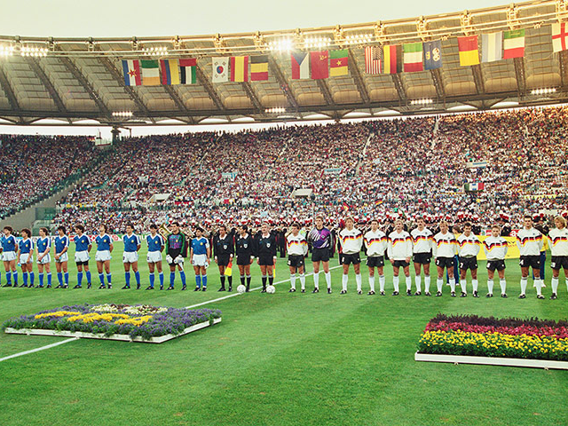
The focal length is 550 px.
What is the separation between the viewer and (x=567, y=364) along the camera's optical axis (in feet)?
25.3

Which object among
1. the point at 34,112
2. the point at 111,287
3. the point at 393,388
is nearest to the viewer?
the point at 393,388

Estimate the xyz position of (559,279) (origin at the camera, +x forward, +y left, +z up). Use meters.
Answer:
(17.92, -8.94, -2.15)

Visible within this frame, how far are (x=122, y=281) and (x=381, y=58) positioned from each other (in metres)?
22.6

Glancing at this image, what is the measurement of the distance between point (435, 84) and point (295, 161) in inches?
577

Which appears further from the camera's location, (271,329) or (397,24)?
(397,24)

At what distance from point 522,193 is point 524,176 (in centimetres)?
255

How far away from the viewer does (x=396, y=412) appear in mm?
6262

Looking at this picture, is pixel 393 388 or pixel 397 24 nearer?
pixel 393 388

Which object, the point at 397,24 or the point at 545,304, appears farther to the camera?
the point at 397,24

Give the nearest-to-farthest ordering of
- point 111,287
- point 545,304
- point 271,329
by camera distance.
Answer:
point 271,329
point 545,304
point 111,287

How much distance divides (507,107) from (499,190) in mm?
13085

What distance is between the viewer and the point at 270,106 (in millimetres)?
52178

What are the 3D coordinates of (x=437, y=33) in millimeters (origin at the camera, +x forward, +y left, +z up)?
(36185, -10104, 11796)

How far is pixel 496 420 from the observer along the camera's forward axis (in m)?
5.99

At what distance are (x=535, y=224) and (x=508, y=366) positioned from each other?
29.1ft

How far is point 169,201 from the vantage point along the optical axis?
50908 millimetres

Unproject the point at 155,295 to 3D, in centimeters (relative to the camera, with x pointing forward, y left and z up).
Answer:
(1636, 382, -245)

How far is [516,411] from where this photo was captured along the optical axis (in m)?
6.24

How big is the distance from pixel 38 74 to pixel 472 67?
118 ft

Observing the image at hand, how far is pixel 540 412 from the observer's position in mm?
6194

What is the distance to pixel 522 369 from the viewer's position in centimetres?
787

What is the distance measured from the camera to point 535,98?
47978mm
